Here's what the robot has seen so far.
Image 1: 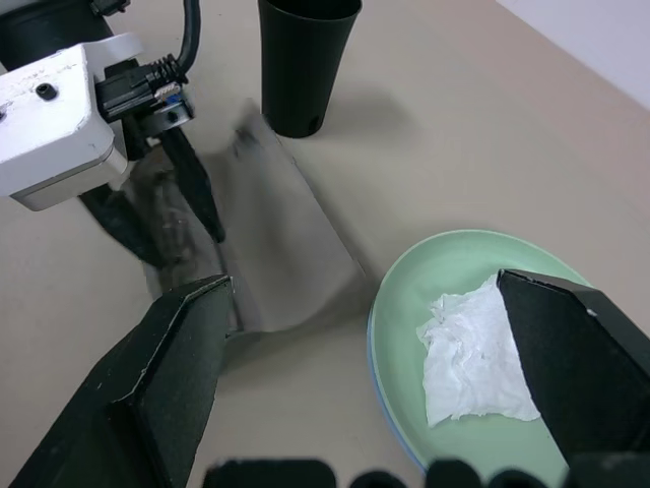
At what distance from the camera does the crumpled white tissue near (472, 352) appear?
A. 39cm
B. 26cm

B

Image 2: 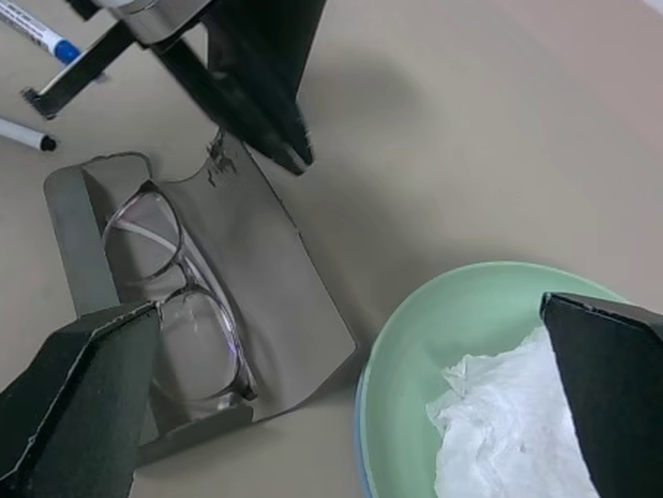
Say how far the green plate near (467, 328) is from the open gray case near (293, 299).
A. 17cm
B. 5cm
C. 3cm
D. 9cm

D

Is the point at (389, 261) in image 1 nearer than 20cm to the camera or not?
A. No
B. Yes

A

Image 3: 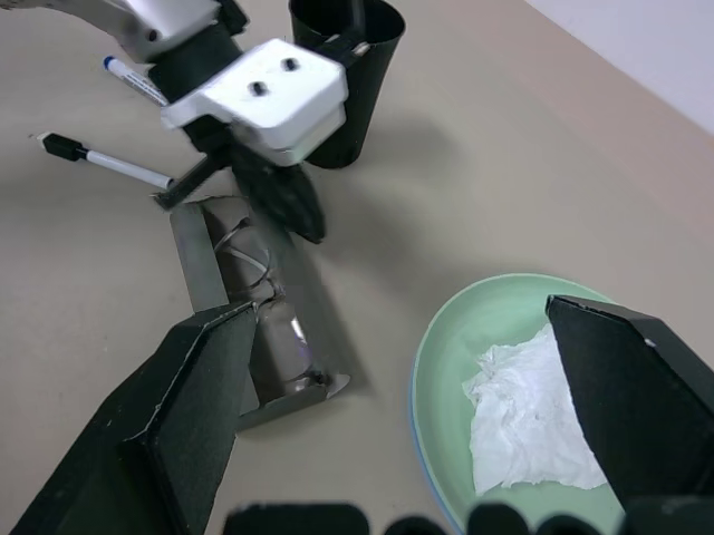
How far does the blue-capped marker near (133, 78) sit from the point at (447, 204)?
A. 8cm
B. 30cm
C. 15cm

B

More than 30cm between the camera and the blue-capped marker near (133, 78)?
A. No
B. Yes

B

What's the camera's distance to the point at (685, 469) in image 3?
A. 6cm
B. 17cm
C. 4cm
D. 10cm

A

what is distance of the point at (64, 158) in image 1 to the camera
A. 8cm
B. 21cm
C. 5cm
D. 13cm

D

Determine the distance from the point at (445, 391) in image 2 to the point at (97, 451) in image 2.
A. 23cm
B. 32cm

A

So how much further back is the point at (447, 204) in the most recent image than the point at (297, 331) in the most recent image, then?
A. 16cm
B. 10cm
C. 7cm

B

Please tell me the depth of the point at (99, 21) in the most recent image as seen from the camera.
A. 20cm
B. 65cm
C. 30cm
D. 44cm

A

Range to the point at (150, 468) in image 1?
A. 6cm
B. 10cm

A

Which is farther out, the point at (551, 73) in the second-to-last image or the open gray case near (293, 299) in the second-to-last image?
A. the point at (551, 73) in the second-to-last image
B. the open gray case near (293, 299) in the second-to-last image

A

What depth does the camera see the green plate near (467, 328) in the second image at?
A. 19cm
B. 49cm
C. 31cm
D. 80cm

C

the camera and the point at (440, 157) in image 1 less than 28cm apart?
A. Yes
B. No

B

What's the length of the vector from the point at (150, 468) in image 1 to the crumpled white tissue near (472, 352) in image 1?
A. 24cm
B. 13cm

A

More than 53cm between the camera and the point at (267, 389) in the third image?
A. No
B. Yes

A

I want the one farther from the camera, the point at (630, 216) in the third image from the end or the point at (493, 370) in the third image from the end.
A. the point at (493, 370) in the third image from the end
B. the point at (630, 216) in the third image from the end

B

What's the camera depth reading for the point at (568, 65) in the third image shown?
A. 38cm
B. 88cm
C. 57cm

C

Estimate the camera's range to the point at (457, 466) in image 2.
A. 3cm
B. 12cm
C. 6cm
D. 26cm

D

